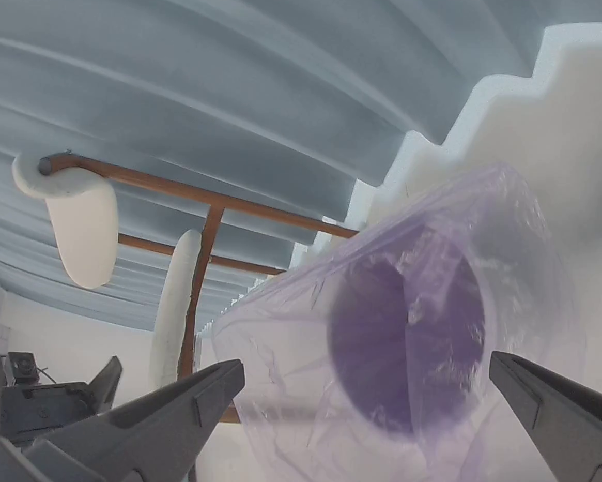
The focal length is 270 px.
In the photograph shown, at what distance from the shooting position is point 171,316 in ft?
1.263

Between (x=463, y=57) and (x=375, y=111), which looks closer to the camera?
(x=463, y=57)

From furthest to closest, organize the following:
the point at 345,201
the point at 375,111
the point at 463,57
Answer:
the point at 345,201, the point at 375,111, the point at 463,57

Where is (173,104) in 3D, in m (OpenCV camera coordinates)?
(-0.298, -0.296, 0.556)

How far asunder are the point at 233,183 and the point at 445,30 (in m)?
0.559

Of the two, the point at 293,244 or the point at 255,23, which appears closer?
the point at 255,23

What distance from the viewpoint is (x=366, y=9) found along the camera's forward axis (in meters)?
0.330

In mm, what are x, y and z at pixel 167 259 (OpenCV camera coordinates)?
(-551, 75, 1084)

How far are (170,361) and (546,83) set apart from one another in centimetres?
77.1

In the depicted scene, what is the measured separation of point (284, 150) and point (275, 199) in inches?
5.07

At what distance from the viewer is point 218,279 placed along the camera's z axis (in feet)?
4.173

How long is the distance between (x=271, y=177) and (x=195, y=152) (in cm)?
19.1

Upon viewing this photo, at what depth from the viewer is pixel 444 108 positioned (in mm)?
439

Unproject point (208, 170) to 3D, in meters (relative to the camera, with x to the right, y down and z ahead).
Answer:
(-0.225, -0.164, 0.634)

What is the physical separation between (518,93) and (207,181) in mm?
719

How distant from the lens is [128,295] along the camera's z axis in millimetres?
1433

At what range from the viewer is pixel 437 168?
52.6cm

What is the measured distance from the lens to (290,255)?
991 mm

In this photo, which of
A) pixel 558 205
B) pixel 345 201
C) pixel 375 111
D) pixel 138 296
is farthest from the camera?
pixel 138 296

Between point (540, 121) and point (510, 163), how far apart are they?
0.317 ft

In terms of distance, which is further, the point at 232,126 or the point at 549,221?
the point at 232,126

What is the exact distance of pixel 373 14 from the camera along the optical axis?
33.6cm

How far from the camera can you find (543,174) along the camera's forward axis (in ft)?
0.991
